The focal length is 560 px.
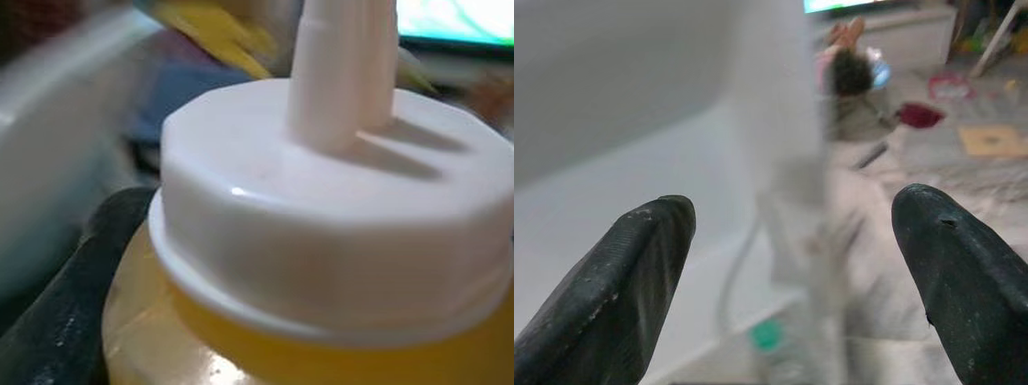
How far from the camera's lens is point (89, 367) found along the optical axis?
57mm

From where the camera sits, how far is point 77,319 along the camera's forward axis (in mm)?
59

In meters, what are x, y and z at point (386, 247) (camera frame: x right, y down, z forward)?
(0.013, 0.005, 0.055)

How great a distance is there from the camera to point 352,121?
0.06m

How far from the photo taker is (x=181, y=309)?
59 millimetres

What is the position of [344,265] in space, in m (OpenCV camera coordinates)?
(0.009, 0.007, 0.055)

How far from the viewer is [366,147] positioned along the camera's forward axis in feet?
0.20

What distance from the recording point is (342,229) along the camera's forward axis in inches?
2.13

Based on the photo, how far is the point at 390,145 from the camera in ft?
0.20

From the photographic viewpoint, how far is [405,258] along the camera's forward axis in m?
0.06

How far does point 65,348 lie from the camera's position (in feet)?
0.19

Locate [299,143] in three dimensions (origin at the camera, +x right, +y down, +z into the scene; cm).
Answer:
(0.5, -0.5, 6.0)
